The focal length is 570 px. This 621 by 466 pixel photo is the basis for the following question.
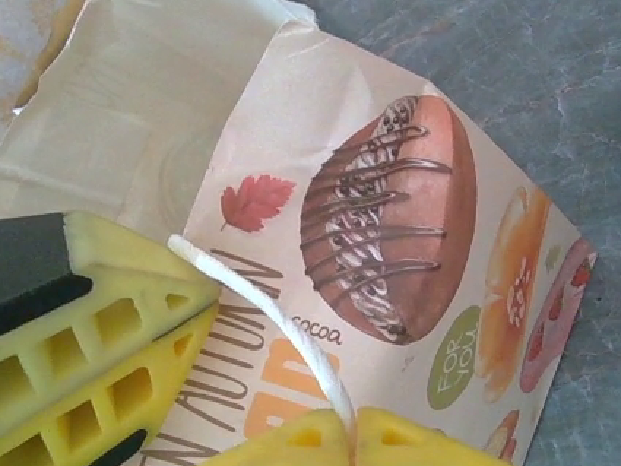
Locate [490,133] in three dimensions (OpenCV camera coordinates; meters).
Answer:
(0.125, -0.069, 0.387)

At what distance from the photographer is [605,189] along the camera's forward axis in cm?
33.2

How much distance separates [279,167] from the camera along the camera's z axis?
15.5 cm

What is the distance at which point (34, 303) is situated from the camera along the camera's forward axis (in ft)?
0.37

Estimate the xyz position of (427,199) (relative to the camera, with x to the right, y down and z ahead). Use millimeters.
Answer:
(33, -9, 159)

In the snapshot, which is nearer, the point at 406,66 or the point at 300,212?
the point at 300,212

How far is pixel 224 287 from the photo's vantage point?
14.8 cm

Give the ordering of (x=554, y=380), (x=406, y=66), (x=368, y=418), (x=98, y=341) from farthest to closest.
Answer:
1. (x=406, y=66)
2. (x=554, y=380)
3. (x=98, y=341)
4. (x=368, y=418)

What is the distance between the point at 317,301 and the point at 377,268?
1.8 cm

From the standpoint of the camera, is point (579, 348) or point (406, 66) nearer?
point (579, 348)

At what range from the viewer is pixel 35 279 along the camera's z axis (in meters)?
0.12

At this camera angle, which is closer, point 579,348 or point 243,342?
point 243,342

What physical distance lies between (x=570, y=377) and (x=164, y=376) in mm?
262

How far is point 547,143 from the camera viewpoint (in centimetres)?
36.1

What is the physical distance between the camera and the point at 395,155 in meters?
0.16

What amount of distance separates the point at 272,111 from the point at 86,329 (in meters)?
0.07

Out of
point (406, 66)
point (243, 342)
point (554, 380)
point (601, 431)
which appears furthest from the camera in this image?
point (406, 66)

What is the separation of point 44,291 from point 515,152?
1.072ft

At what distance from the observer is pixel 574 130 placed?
0.35 meters

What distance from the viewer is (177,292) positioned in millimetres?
135

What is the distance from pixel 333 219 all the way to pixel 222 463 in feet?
0.29

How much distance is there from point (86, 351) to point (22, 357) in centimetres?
1.2

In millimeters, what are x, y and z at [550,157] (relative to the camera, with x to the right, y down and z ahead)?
(155, -49, 357)
